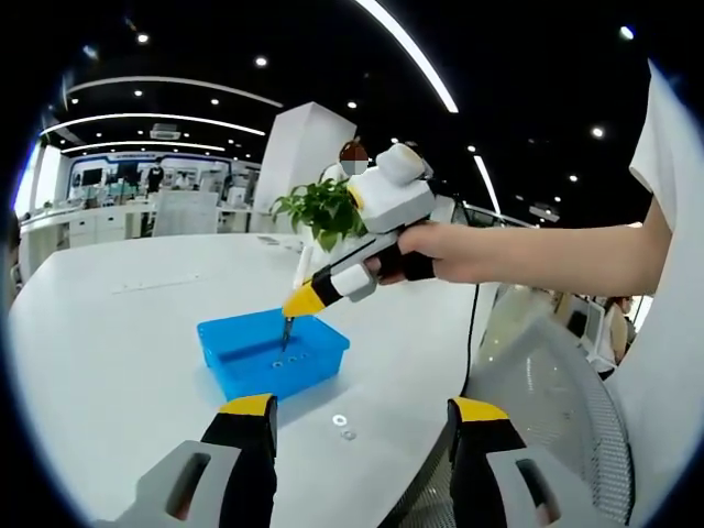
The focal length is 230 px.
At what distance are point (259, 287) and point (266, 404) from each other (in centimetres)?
47.5

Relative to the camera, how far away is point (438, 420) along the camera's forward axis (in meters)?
0.25

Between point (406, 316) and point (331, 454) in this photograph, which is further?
point (406, 316)

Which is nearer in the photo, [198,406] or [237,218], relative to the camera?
[198,406]

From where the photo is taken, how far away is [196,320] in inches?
12.54

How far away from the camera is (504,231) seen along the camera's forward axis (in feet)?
0.59

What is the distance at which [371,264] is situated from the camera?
204 millimetres

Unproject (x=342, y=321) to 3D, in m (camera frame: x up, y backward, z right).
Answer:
(-0.068, -0.462, -0.044)

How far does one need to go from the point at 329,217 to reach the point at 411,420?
634 millimetres

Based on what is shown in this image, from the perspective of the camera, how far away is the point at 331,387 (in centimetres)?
27.9

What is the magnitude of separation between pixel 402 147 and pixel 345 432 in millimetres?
291

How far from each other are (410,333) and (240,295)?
0.38m

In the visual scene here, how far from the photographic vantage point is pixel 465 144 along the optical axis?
10.047ft

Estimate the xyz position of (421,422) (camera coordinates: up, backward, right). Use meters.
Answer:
(-0.168, -0.247, 0.071)

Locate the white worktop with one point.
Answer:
[110, 342]

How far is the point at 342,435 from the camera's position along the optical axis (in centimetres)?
21.1

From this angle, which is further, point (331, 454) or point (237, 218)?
point (237, 218)

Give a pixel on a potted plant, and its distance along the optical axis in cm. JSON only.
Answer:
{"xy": [323, 210], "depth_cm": 71.5}

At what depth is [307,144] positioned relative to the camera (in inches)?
108.06
